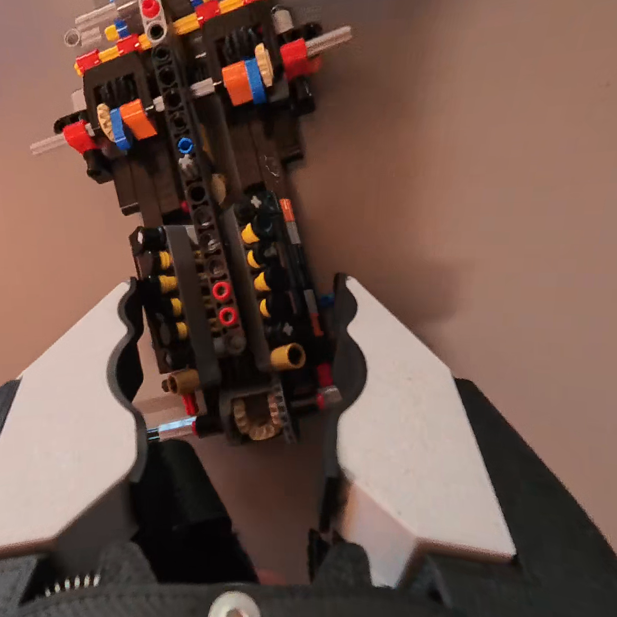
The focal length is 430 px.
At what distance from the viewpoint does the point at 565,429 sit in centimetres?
15.1

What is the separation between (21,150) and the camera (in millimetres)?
175

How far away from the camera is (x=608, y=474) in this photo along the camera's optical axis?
14.9cm

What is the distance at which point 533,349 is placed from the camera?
154 mm

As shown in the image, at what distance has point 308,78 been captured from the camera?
0.547ft

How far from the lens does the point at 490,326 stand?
0.155 meters

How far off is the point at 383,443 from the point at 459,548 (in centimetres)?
2.0

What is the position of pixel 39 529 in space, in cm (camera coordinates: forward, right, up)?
(5.5, -3.9, -3.2)

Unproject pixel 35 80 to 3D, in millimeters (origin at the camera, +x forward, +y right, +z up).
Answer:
(177, -123, 102)

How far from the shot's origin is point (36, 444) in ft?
0.221

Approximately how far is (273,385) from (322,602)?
0.274 feet

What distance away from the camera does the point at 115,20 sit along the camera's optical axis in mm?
149

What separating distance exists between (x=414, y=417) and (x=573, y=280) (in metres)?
0.099

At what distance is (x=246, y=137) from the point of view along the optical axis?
0.508 feet

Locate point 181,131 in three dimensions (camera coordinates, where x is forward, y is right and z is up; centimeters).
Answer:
(13.6, -4.2, 5.7)
